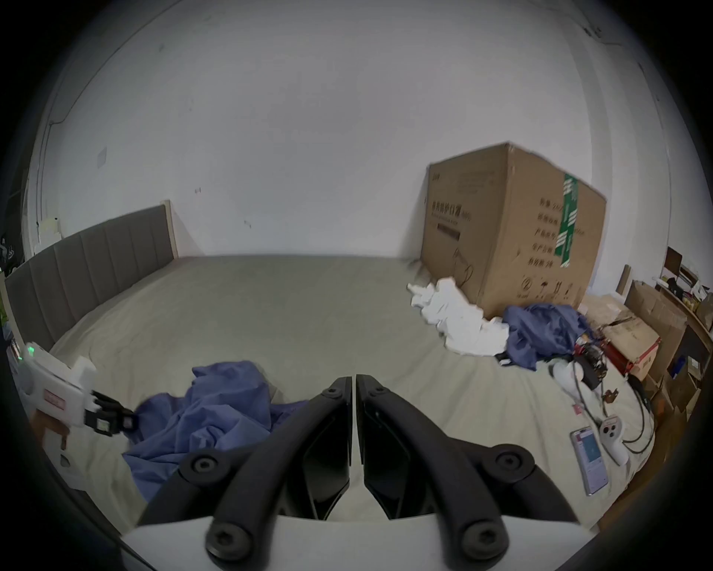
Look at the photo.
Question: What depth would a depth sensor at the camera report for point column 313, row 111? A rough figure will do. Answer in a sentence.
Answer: Point column 313, row 111 has a depth from the camera of 0.77 metres.

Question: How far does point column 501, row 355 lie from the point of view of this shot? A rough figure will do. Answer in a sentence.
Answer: The range from the camera to point column 501, row 355 is 0.40 metres.

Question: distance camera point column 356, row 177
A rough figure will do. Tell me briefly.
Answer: Point column 356, row 177 sits 0.92 metres from the camera.

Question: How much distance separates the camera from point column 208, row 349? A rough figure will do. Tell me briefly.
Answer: Point column 208, row 349 is at a depth of 0.39 metres.

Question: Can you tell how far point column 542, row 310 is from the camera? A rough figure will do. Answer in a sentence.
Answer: As far as I can tell, point column 542, row 310 is 0.43 metres from the camera.

